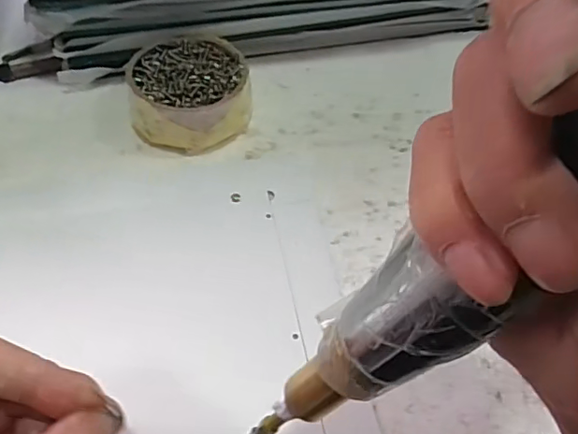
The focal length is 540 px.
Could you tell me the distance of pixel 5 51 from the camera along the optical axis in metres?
0.451

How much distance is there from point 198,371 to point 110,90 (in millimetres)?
247

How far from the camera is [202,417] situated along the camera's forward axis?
26.7 centimetres

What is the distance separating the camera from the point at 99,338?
0.943 ft

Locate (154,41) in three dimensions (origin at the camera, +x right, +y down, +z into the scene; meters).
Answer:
(-0.099, -0.129, 0.401)

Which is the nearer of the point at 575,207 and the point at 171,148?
the point at 575,207

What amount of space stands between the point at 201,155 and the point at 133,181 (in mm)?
50

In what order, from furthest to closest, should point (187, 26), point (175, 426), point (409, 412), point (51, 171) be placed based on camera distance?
point (187, 26), point (51, 171), point (409, 412), point (175, 426)

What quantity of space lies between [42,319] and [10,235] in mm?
63

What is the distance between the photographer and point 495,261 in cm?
11.0

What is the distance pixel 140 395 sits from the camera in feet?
0.887

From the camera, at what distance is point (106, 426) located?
21.6cm

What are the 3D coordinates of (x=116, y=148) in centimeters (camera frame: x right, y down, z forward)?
(-12.2, -4.9, 38.4)

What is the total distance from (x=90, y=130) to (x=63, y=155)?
29 millimetres

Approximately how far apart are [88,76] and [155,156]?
0.308ft

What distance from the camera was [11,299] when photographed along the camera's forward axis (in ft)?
0.989

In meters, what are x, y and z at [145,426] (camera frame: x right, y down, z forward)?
(-0.069, 0.101, 0.263)

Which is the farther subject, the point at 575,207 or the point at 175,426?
the point at 175,426

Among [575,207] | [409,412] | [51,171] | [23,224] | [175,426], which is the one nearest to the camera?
[575,207]

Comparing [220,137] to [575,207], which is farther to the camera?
[220,137]

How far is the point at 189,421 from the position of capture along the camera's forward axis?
0.266 meters

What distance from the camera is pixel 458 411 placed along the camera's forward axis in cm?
29.3

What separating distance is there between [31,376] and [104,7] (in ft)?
0.917
